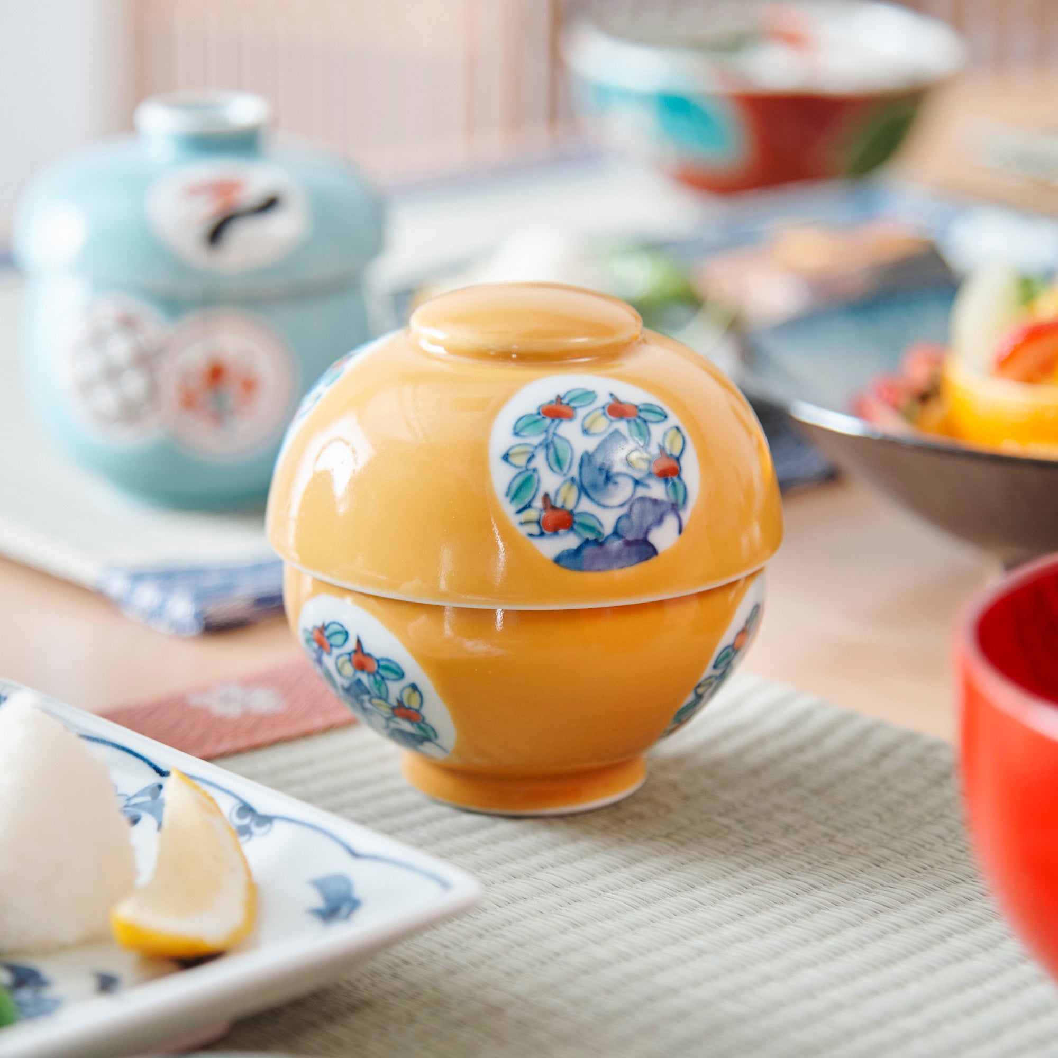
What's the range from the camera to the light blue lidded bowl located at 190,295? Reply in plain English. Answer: Looks like 0.576m.
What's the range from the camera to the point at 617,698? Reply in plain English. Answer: Looks like 0.418m.
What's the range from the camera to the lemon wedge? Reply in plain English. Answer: Looks like 0.365m.
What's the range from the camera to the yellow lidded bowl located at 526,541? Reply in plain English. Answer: Looks like 0.403m.
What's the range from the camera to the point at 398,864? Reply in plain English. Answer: Looks like 0.366m.
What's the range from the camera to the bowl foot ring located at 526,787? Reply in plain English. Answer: Looks like 0.437m.
